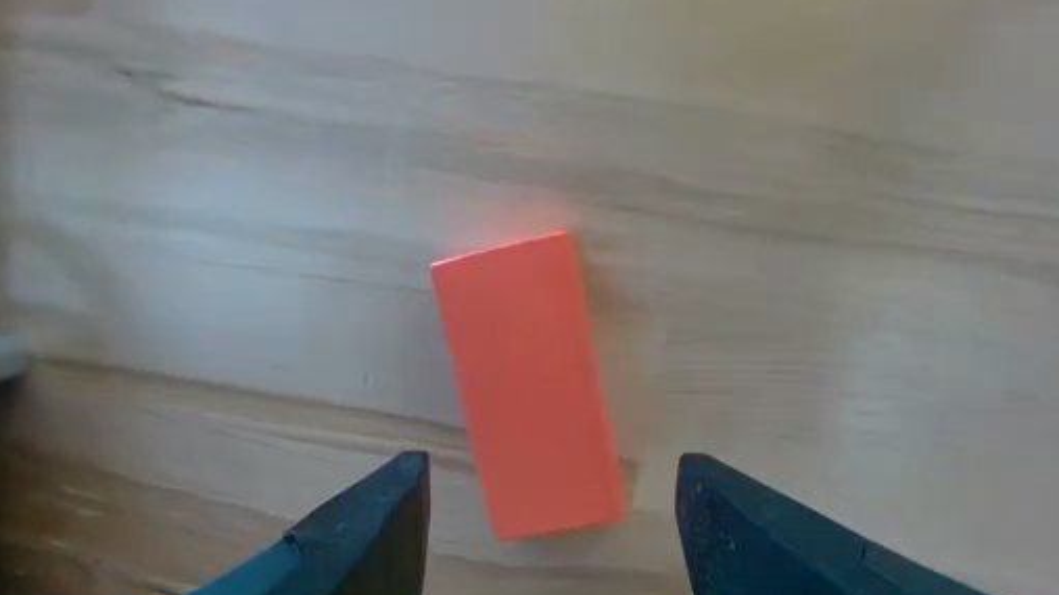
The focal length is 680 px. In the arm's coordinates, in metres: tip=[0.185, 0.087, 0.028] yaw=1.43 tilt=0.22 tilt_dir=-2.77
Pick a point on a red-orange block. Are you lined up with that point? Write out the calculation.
Red-orange block: at (531, 385)
Where the gripper would land: (569, 440)
Error right in the picture ≈ -0.008 m
Error up in the picture ≈ 0.012 m
Picture right, in the arm's axes = (cos(yaw), sin(yaw)) = (cos(1.43), sin(1.43)) = (0.140, 0.990)
Picture up, in the arm's axes = (-sin(yaw), cos(yaw)) = (-0.990, 0.140)
Move = error right × picture right + error up × picture up = -0.008 × (0.140, 0.990) + 0.012 × (-0.990, 0.140) = (-0.013, -0.006) m
Target = tip + move = (0.185, 0.087) + (-0.013, -0.006) = (0.172, 0.081) m
Length of the move = √((-0.013)² + (-0.006)²) = 0.014 m
Lined up (within 0.02 m)? 0.014 < 0.02, so yes
